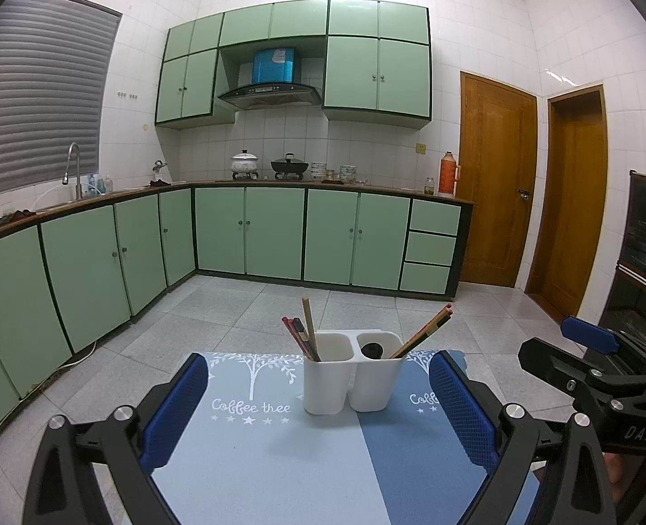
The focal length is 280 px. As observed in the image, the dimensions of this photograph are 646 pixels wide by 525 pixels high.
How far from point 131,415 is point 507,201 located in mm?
2885

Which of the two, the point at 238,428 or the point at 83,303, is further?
the point at 83,303

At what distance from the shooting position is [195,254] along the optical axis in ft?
7.144

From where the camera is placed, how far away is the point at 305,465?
302mm

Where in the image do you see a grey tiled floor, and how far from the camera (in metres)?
(229, 311), 1.690 metres

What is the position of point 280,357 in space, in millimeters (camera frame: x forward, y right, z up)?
(526, -85, -191)

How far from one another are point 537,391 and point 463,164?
76.56 inches

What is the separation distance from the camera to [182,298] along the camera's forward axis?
1.802m

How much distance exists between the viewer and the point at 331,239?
1.986 m

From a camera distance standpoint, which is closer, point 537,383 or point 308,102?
point 537,383

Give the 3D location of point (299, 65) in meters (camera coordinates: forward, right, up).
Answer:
(2.013, -0.201, 1.767)

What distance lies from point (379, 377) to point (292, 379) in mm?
175

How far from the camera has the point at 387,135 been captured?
218.6cm

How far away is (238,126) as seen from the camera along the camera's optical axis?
7.596ft

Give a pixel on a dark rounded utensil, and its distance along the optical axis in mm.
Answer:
(371, 350), 381 mm

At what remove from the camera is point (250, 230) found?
205.0 cm

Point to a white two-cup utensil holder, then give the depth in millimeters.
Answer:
(350, 374), 368 millimeters

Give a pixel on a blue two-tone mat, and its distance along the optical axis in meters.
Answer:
[273,464], 0.299 meters

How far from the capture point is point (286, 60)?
1.814 meters

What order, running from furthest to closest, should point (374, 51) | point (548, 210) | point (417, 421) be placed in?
point (548, 210) → point (374, 51) → point (417, 421)

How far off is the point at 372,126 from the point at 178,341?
2195mm
